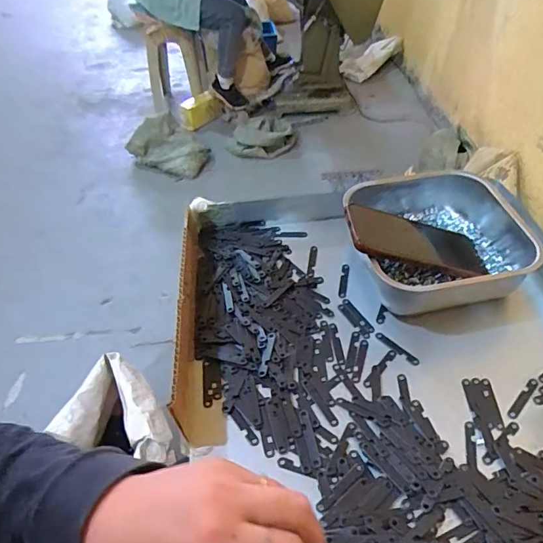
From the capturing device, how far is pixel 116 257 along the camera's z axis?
1.872 metres

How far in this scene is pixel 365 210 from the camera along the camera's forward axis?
51.4cm

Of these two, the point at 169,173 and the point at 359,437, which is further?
the point at 169,173

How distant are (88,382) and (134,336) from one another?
43.6 cm

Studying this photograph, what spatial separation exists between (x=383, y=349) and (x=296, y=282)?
12.7 centimetres

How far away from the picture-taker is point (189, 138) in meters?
2.281

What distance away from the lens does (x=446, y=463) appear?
370mm

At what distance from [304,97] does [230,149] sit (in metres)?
0.604

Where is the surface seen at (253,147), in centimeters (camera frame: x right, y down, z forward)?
(-8.8, -62.1, 238.2)

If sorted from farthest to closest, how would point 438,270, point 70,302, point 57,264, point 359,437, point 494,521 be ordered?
point 57,264 > point 70,302 > point 438,270 > point 359,437 > point 494,521

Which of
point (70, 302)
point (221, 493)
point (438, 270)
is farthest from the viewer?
point (70, 302)

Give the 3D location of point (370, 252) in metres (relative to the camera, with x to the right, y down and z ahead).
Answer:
(0.099, -0.019, 0.463)

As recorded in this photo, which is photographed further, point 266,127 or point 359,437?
point 266,127

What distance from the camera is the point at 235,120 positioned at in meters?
2.499

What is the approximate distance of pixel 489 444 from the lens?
384 mm

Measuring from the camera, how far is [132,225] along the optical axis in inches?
76.33

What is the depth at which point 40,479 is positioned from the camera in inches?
10.71

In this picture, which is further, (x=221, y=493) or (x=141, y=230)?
(x=141, y=230)

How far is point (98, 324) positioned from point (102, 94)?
5.297 feet

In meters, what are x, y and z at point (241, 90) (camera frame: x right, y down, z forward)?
(-0.153, -0.938, 2.493)

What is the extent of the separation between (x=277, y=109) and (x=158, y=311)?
149.5cm

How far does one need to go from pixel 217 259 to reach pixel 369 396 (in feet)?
0.801

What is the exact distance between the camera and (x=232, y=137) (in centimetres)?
233.0
